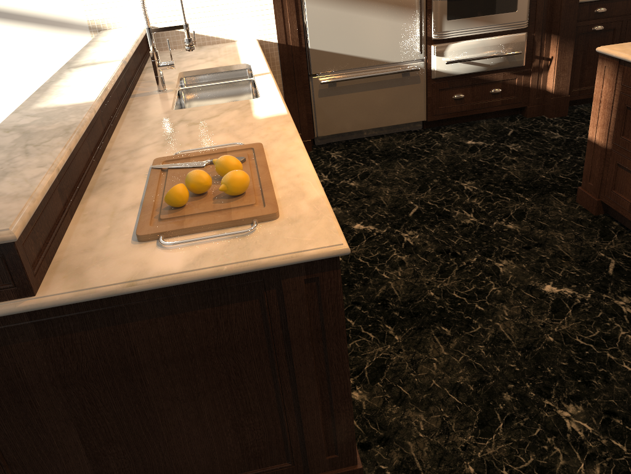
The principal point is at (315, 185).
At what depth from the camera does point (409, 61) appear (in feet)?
13.7

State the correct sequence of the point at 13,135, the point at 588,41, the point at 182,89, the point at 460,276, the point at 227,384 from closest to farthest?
the point at 227,384 < the point at 13,135 < the point at 460,276 < the point at 182,89 < the point at 588,41

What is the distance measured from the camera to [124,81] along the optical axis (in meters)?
2.73

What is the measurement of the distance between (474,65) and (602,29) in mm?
1071

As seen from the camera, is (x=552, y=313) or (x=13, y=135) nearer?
(x=13, y=135)

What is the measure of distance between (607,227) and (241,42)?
2.58 meters

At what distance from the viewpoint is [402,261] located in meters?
2.82

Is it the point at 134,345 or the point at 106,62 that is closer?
the point at 134,345

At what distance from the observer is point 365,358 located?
7.31ft

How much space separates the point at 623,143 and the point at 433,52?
1.72m

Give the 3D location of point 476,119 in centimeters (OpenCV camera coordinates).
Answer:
(135, -55, 455)

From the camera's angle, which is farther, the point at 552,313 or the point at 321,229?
the point at 552,313

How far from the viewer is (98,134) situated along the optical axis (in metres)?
2.08

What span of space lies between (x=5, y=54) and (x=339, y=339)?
330cm

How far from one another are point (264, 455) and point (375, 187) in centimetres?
220

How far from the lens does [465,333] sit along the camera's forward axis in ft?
7.57

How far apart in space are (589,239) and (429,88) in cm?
184

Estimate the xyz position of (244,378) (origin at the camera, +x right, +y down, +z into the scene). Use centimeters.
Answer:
(-20, 53, 150)

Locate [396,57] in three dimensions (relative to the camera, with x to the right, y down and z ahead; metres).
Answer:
(0.61, -0.97, 4.10)

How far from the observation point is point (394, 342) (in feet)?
7.55

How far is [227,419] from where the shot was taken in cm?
155

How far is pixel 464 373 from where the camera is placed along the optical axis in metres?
2.11

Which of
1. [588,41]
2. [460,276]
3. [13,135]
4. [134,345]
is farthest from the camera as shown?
[588,41]
